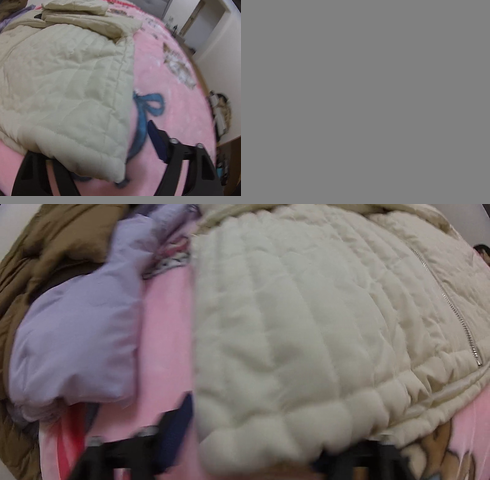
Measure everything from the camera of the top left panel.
<question>Camera distance of the pink blanket seen at column 174, row 71 in m? Answer in JSON.</question>
<answer>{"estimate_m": 0.293}</answer>
<question>Let me know the depth of the point at column 106, row 85. Measure in m. Answer in JSON.</question>
<answer>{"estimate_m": 0.132}</answer>
<question>Find the depth of the point at column 164, row 111. Measure in m. Answer in JSON.</question>
<answer>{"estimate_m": 0.180}</answer>
<question>What depth does the camera see the point at column 38, row 92 at in m? Answer in JSON.</question>
<answer>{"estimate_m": 0.098}</answer>
<question>distance camera the point at column 116, row 61
Measure in m. Answer in JSON.</question>
<answer>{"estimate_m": 0.162}</answer>
<question>Which has the lower depth value, the point at column 86, row 32 or the point at column 140, row 135? Answer in JSON.</question>
<answer>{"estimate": "point at column 140, row 135"}</answer>
<question>How far apart, point to point, are the pink blanket seen at column 174, row 71 and the point at column 164, row 111 in m? Answer in JSON.</question>
<answer>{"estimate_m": 0.188}</answer>
<question>depth of the point at column 134, row 173
Measure in m. Answer in JSON.</question>
<answer>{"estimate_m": 0.105}</answer>
